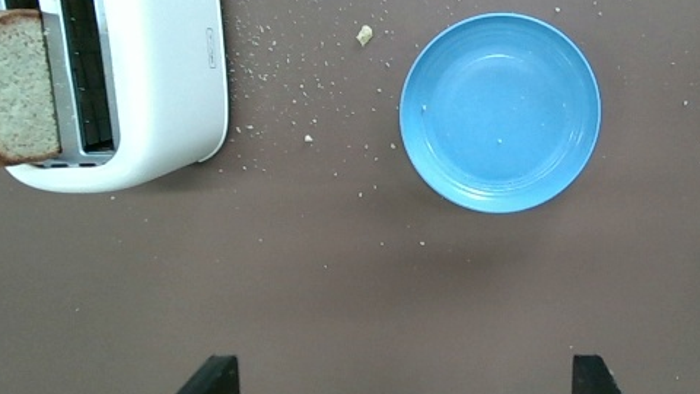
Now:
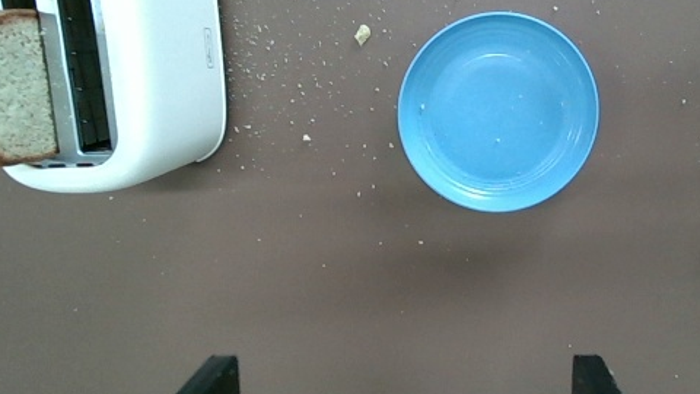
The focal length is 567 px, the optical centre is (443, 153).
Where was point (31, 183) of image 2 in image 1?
[33, 182]
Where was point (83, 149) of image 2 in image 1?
[86, 149]
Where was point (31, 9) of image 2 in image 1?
[34, 9]
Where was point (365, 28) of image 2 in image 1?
[367, 29]
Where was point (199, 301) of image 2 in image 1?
[200, 301]
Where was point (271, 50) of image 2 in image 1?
[274, 50]
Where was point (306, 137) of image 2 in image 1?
[308, 138]
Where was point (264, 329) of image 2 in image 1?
[265, 329]
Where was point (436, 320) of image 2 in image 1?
[438, 321]
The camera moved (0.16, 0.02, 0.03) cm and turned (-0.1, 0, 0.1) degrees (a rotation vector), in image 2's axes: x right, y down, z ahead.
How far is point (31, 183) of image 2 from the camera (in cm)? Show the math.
Match in image 1: (33, 182)
Lens distortion: small
Without the rotation = (33, 182) rotated by (0.1, 0, -0.1) degrees = (33, 182)
Parallax in x = 33 - 31 = 2 px, too small to triangulate
Depth by eye ≈ 43.8 cm
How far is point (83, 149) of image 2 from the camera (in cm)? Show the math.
Match in image 1: (86, 149)
Lens distortion: small
Without the rotation = (86, 149) rotated by (0.1, 0, -0.1) degrees = (86, 149)
Parallax in x = 86 - 83 = 3 px, too small to triangulate
Depth by eye ≈ 43.7 cm
